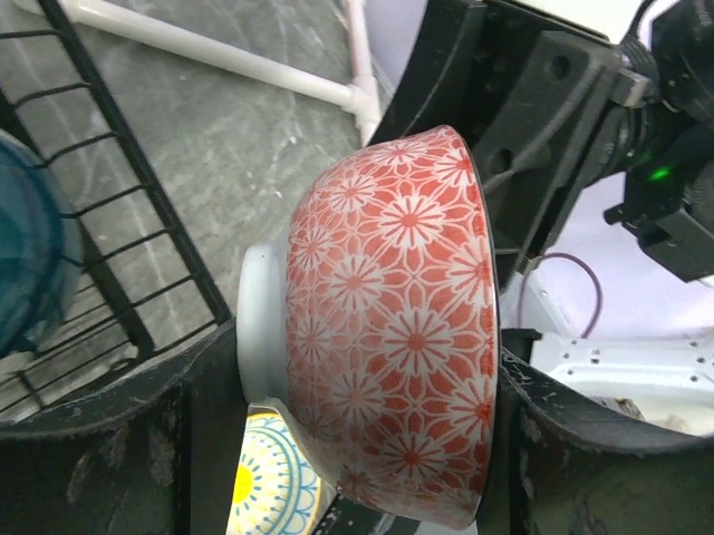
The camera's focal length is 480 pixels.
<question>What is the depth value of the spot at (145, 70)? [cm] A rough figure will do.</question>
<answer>Roughly 48 cm</answer>
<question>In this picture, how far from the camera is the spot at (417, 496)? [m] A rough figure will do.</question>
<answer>Roughly 0.10 m</answer>
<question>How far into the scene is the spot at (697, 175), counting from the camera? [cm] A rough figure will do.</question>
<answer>Roughly 23 cm</answer>
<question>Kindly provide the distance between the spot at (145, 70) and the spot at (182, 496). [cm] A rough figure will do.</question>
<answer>Roughly 49 cm</answer>
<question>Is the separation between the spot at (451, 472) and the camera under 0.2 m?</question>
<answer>Yes</answer>
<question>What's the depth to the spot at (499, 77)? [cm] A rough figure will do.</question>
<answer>Roughly 18 cm</answer>
